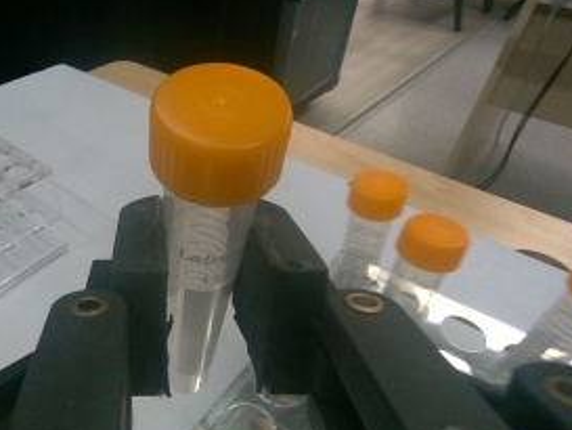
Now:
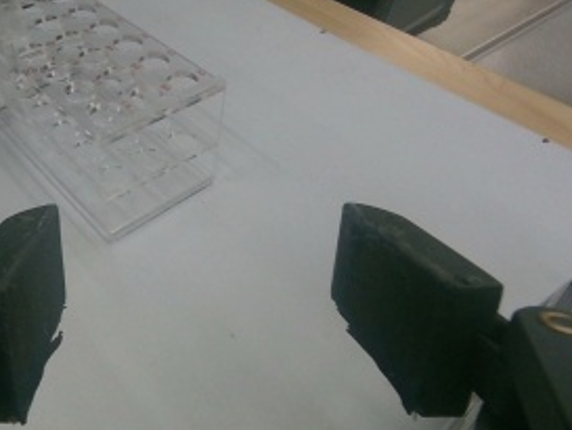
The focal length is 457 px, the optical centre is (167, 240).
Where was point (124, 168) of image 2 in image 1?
out of view
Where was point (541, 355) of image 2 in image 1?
on the gripper
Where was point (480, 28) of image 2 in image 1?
[369, 89]
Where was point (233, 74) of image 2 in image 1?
[96, 156]
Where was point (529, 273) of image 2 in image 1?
hidden
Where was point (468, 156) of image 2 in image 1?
[288, 202]
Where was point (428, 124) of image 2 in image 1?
hidden
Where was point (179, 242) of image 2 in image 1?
[34, 304]
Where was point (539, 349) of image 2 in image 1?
on the gripper
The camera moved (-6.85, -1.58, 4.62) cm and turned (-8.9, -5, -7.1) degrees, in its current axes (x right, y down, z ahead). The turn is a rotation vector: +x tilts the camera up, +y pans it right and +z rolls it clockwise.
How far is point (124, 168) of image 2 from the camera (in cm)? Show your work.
Match in image 1: out of view, so can't triangulate
Depth by eye ≈ 24.9 cm
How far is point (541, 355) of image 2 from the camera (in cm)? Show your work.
Match in image 1: it moves with the camera, so can't triangulate
Depth by eye ≈ 6.0 cm
